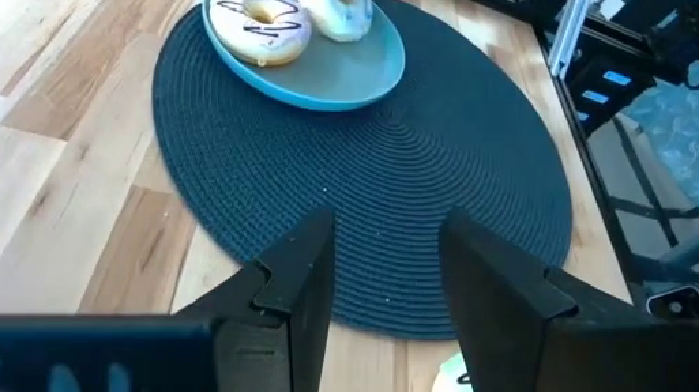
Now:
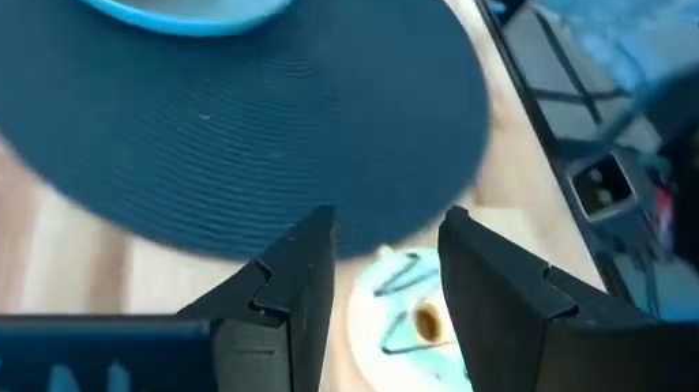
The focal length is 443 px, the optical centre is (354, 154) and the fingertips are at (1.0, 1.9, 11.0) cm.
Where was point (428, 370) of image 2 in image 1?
out of view
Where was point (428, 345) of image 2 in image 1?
out of view
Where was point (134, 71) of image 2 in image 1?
[268, 136]
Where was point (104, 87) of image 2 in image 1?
[246, 148]
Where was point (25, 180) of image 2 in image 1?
[186, 220]
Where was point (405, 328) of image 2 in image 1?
out of view
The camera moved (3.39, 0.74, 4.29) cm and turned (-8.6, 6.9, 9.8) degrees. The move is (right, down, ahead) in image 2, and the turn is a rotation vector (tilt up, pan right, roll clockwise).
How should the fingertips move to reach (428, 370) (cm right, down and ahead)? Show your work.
Same point in image 1: out of view, so can't triangulate
Depth by eye ≈ 21.1 cm
Right of the camera = (x − centre x) × depth / focal length = (428 − 354) × 21.1 / 443 = 3.5 cm
Down from the camera = (y − centre y) × depth / focal length = (370 − 154) × 21.1 / 443 = 10.3 cm
From the fingertips = (right, down, depth) − fingertips = (3.5, 10.3, 21.1) − (1.0, 1.9, 11.0) = (2.5, 8.4, 10.1) cm
Is that point where the fingertips would close? no
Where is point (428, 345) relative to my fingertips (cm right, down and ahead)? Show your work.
Same point in image 1: out of view, so can't triangulate
Depth by eye ≈ 21.9 cm
Right of the camera = (x − centre x) × depth / focal length = (428 − 354) × 21.9 / 443 = 3.7 cm
Down from the camera = (y − centre y) × depth / focal length = (345 − 154) × 21.9 / 443 = 9.4 cm
From the fingertips = (right, down, depth) − fingertips = (3.7, 9.4, 21.9) − (1.0, 1.9, 11.0) = (2.7, 7.5, 10.9) cm
Is that point where the fingertips would close? no
